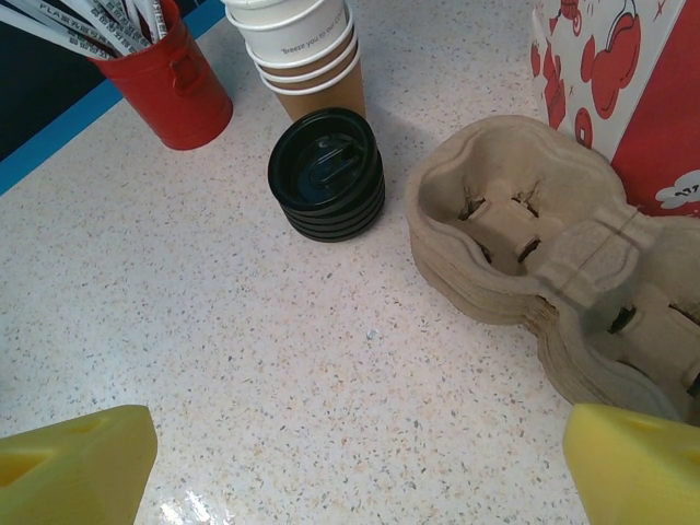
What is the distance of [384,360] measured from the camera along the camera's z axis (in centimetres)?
31.9

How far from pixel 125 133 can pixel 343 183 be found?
333mm

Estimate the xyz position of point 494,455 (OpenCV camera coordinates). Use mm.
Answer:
(93, 123, 276)

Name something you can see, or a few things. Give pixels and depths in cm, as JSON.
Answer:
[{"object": "carrier tray", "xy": [525, 242], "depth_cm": 26.6}]

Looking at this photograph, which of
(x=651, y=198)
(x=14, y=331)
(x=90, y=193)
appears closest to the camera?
(x=651, y=198)

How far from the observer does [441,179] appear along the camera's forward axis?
25.9 cm

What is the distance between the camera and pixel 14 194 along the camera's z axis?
50.1 centimetres

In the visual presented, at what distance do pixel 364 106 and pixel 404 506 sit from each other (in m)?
0.33

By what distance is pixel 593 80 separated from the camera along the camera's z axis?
259mm

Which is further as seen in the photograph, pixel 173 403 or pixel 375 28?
pixel 375 28

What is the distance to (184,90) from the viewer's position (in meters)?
0.41

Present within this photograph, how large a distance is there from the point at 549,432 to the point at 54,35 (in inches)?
19.15

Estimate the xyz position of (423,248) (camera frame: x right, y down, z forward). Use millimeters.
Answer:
(43, -11, 254)

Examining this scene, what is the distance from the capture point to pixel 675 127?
224mm

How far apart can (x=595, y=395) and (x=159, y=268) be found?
36.4cm

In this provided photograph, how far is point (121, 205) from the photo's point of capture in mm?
453

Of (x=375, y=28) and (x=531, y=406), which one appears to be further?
(x=375, y=28)

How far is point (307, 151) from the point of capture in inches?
14.13
